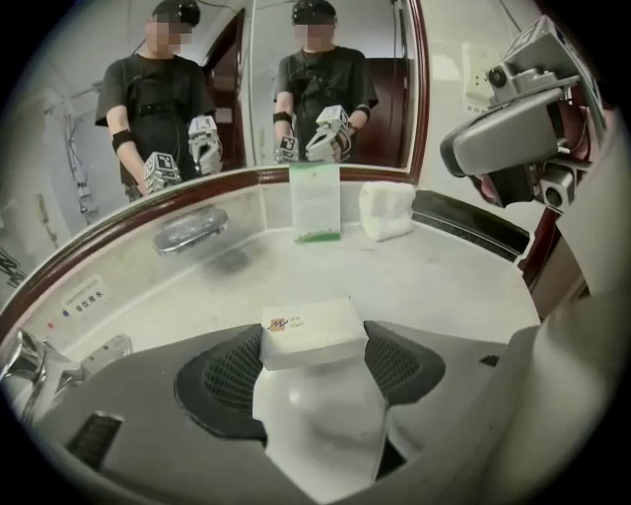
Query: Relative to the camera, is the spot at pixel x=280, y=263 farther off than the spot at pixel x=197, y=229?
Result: Yes.
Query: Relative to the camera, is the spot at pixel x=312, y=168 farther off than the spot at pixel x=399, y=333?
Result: Yes.
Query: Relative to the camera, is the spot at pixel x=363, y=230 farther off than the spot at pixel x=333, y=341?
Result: Yes.
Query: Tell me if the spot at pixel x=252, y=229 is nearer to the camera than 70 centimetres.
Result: Yes.
